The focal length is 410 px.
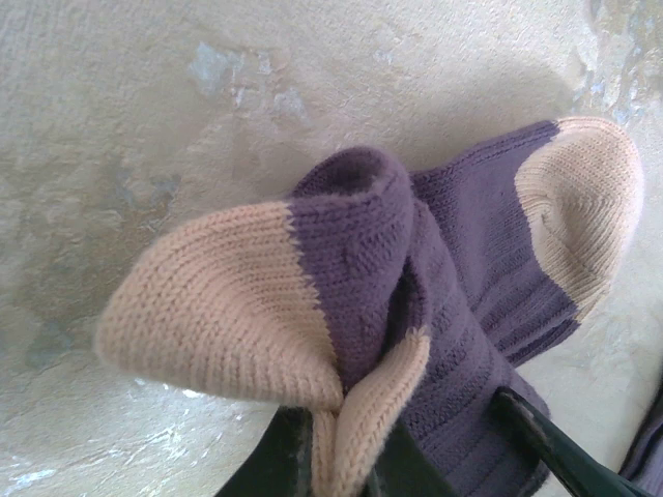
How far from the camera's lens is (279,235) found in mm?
71

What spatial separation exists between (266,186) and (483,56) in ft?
0.249

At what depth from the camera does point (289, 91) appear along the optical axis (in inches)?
3.68

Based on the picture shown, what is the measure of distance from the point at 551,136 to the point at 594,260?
1.85 inches

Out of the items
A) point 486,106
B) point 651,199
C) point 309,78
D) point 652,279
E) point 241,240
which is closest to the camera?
point 241,240

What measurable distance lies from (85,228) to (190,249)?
1.08 inches

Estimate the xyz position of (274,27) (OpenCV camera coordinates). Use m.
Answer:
(-0.012, -0.048, 0.088)

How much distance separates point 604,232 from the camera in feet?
0.423

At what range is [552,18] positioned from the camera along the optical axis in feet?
0.416

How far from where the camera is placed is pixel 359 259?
2.97 inches

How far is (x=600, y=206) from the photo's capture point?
127 millimetres

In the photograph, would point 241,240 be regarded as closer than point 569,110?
Yes

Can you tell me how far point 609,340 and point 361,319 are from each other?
19.6cm

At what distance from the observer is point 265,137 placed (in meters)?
0.094

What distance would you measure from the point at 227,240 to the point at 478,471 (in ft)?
0.317

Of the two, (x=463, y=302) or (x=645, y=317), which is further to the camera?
(x=645, y=317)

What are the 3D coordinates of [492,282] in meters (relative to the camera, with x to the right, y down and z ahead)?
(0.056, 0.012, 0.135)

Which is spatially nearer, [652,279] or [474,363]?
[474,363]

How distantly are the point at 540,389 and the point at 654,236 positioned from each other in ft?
0.322

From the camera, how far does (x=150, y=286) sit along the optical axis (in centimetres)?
6.8

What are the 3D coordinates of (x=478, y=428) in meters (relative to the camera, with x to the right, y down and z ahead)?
(0.041, 0.050, 0.109)

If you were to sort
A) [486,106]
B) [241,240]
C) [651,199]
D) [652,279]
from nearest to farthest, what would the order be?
1. [241,240]
2. [486,106]
3. [651,199]
4. [652,279]

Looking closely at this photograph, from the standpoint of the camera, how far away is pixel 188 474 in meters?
0.109
